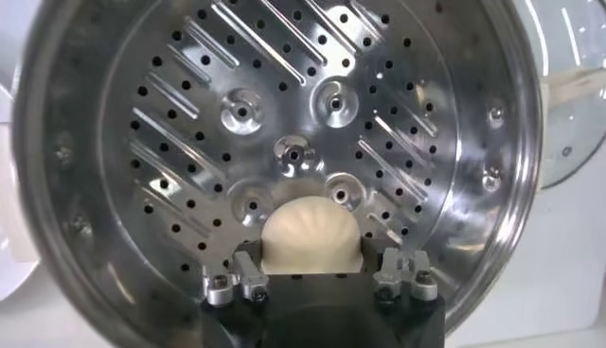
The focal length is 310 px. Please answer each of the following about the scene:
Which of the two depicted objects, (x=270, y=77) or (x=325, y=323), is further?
(x=270, y=77)

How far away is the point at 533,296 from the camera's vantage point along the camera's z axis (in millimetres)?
512

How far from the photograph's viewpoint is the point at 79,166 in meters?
0.194

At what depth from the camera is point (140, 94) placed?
22.2 cm

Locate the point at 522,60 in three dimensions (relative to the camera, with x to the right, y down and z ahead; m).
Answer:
(0.137, -0.075, 0.195)

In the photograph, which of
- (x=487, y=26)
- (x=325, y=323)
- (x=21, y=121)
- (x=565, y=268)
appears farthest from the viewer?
(x=565, y=268)

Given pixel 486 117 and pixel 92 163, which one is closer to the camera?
pixel 92 163

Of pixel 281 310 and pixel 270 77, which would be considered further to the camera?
pixel 270 77

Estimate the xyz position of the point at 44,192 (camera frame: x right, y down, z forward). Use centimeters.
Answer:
(-13.3, 0.6, 15.7)

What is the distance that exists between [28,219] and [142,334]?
0.087 metres

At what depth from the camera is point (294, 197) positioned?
259 mm

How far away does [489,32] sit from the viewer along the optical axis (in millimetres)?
204

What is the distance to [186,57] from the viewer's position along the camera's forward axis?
22.2 cm

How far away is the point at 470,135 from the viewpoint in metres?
0.256

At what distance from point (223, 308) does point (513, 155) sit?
8.38 inches

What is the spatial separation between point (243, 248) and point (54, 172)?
0.114 metres

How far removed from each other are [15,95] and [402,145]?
24.9cm

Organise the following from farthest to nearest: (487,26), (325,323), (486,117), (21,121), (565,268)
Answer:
(565,268) > (486,117) > (487,26) > (21,121) > (325,323)

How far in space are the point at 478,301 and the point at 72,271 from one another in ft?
0.843

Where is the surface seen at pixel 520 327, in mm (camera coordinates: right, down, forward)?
(362, 249, 519)

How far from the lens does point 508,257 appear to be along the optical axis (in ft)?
0.722

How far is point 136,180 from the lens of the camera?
0.231 m

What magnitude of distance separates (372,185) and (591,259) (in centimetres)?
50.7
